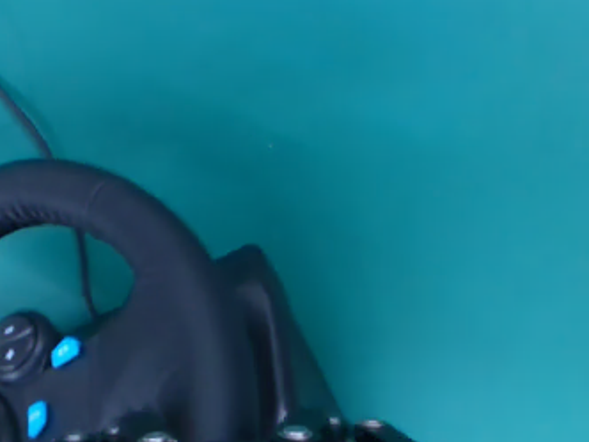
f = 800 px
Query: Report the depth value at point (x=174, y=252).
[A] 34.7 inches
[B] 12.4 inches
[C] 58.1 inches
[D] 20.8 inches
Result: B
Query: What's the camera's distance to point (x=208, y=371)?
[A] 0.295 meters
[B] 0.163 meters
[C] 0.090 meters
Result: A
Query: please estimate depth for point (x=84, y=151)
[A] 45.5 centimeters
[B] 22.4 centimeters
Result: A
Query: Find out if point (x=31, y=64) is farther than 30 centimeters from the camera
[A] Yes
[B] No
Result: A
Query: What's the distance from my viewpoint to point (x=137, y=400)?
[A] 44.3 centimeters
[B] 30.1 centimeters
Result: B
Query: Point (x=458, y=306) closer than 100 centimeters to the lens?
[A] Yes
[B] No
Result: A
